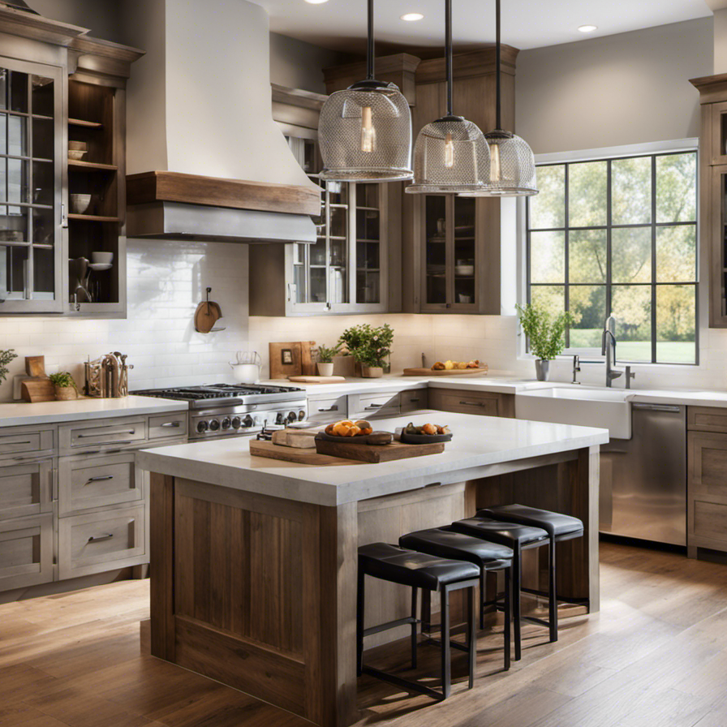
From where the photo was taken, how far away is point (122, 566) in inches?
206

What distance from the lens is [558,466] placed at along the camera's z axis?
4685mm

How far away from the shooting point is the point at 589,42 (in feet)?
22.5

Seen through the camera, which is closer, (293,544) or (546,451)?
(293,544)

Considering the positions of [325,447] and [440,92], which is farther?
[440,92]

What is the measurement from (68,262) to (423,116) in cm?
312

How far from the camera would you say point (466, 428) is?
182 inches

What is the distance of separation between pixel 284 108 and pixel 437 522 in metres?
3.47

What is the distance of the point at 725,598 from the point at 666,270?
262 cm

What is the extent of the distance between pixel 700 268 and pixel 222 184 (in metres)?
3.25

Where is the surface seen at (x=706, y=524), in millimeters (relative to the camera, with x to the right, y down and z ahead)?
(2083, 979, 5667)

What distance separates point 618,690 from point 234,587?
157cm

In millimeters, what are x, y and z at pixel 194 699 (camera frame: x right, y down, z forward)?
(-654, 1297, 3586)

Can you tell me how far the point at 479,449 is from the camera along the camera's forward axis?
13.0ft

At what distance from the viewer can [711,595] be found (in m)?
4.96

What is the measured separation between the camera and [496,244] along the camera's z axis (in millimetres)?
7047

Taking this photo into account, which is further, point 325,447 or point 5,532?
point 5,532

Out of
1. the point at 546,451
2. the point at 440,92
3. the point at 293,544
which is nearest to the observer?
the point at 293,544

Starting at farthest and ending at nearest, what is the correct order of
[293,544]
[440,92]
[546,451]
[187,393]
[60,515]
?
[440,92], [187,393], [60,515], [546,451], [293,544]

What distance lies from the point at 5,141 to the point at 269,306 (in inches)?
86.4

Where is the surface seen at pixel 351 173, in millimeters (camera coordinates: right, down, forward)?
(-39, -626, 3075)

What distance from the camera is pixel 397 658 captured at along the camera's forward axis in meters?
4.06

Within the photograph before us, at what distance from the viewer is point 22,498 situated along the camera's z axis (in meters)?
4.79
